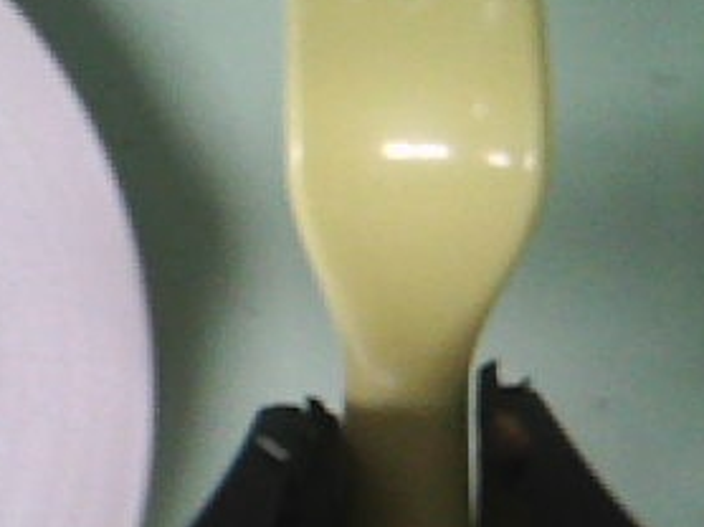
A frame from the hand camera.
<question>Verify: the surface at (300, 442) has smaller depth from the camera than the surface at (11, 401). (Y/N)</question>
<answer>Y</answer>
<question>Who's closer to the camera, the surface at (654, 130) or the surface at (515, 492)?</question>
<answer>the surface at (515, 492)</answer>
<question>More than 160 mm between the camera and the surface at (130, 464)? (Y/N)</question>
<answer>Y</answer>
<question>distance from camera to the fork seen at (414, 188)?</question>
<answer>112 mm</answer>
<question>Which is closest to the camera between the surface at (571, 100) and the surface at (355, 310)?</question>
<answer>the surface at (355, 310)</answer>
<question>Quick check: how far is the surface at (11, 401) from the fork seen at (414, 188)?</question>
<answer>157 mm</answer>
